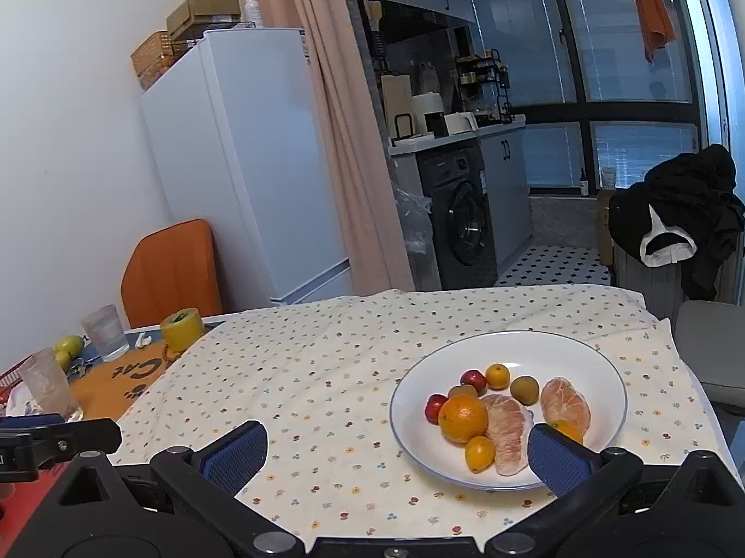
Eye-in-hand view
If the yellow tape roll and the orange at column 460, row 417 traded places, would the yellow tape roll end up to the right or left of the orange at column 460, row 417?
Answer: right
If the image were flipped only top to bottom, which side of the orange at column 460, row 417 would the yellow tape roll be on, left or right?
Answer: left
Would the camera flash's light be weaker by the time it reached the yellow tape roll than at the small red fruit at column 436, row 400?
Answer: yes
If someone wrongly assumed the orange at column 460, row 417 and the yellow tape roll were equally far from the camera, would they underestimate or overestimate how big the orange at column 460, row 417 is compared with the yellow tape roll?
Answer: overestimate
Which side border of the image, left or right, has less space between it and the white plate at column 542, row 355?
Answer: right
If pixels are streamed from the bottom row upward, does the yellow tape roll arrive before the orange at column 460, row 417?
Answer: no
